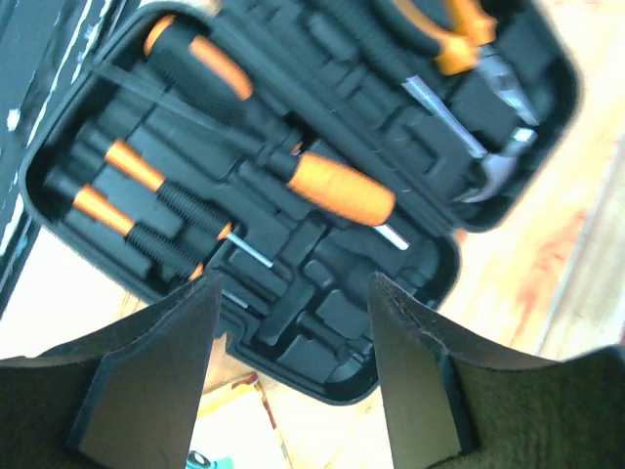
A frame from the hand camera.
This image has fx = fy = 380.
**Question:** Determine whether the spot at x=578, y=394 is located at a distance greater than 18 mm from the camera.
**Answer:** Yes

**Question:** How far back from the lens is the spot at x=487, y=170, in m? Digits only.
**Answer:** 0.268

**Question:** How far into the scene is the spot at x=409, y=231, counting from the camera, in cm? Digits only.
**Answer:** 26.8

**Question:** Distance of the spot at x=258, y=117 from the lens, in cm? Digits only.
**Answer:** 21.6

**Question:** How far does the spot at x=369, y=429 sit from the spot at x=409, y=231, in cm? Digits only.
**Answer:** 16.7

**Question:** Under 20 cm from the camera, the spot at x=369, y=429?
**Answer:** No

